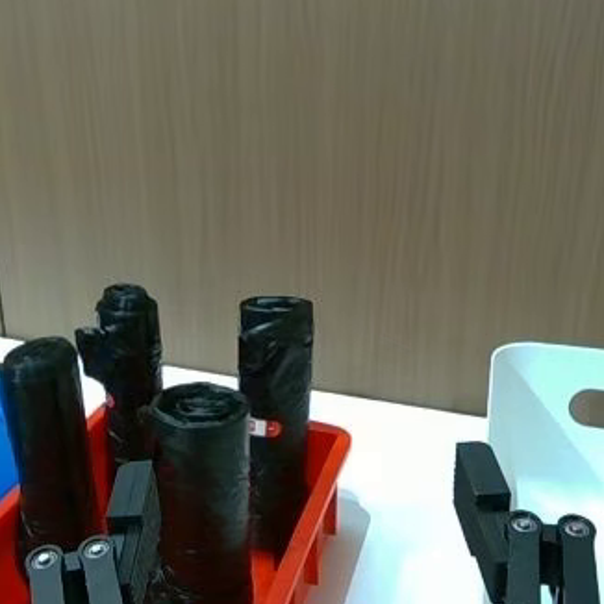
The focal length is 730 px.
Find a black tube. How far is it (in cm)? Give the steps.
Location: (39, 373)
Endpoints: (15, 457), (87, 450)
Size in the image = sqrt((87 - 15)^2 + (457 - 450)^2) = 72 px
True size: about 3.7 cm
Distance from the camera = focal length * true size / size in the image = 730 * 3.7 / 72 = 37.5 cm
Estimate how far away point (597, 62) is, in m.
0.507
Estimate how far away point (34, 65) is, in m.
0.649
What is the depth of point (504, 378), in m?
0.492
